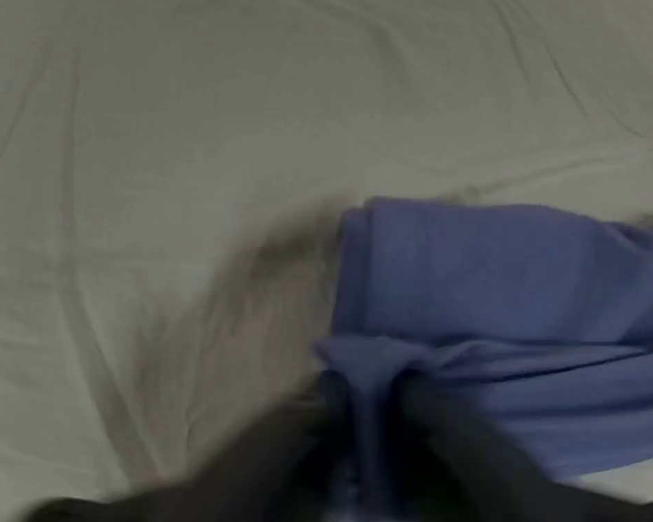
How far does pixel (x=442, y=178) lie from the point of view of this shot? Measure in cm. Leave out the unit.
17.0
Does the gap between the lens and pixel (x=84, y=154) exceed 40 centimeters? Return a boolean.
false
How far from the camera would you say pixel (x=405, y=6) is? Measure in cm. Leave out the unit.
22.3
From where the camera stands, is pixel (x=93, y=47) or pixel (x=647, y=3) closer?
pixel (x=93, y=47)
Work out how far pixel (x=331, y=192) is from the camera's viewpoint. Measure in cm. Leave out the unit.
16.3
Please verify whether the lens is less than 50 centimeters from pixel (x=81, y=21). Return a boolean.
true
